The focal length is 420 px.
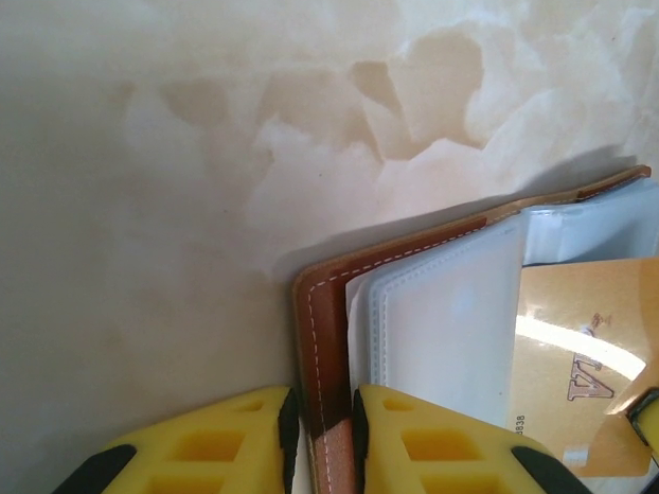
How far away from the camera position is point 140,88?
0.06m

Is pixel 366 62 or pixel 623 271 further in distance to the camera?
pixel 623 271

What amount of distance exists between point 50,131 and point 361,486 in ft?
0.32

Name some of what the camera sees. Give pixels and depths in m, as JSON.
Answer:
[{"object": "orange card", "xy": [581, 364], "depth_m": 0.133}, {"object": "card holder", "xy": [316, 311], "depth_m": 0.082}]

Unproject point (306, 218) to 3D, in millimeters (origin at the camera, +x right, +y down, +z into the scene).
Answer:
(-5, -6, 83)

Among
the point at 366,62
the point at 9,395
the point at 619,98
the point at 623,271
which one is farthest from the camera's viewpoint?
the point at 619,98

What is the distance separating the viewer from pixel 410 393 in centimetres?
10.1

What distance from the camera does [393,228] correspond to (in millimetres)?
98

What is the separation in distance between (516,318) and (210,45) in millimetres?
109

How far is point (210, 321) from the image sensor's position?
0.08 meters

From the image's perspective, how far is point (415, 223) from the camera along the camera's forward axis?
0.333 feet

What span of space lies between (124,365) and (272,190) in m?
0.04

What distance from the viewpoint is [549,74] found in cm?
11.8

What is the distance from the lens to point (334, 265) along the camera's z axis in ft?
0.28

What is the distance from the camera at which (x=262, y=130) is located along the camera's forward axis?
0.07 meters

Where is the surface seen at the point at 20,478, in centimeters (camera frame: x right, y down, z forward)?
(-4.9, 3.7, 6.4)

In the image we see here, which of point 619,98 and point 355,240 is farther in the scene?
point 619,98

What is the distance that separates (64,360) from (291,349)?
0.04 meters
